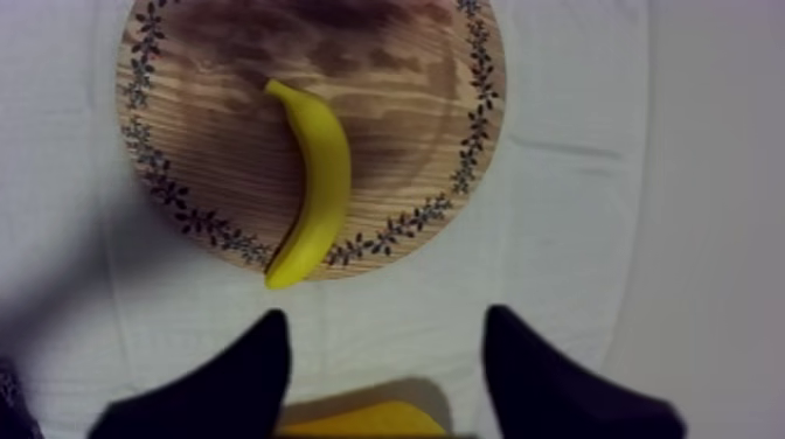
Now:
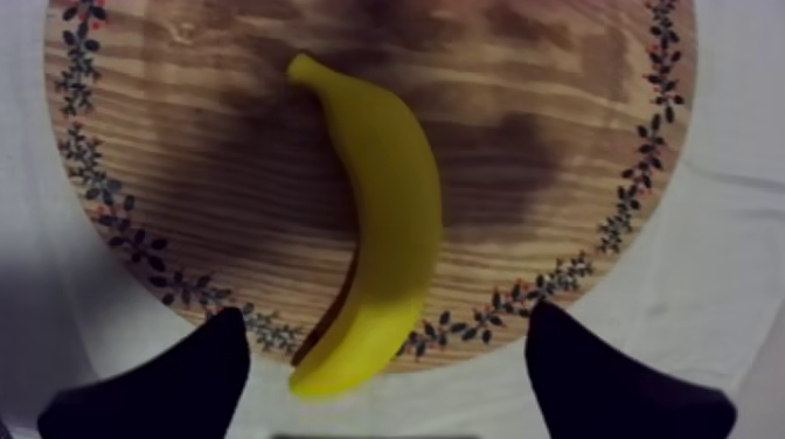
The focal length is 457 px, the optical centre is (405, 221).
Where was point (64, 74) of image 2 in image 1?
[130, 84]
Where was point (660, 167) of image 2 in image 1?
[487, 137]
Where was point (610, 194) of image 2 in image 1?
[455, 155]
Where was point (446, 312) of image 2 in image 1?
[360, 233]
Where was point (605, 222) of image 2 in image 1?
[454, 173]
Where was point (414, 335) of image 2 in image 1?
[340, 250]
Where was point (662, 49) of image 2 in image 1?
[480, 65]
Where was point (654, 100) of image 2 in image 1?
[477, 97]
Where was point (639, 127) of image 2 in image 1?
[469, 114]
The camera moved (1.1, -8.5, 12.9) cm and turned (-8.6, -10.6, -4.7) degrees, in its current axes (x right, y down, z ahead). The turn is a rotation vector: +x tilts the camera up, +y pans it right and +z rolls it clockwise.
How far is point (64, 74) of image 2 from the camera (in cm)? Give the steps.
In image 1: (130, 84)
Lens distortion: too large to triangulate
Depth by eye ≈ 14.0 cm
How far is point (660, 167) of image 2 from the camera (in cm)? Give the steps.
In image 1: (487, 137)
Lens distortion: too large to triangulate
Depth by eye ≈ 20.3 cm
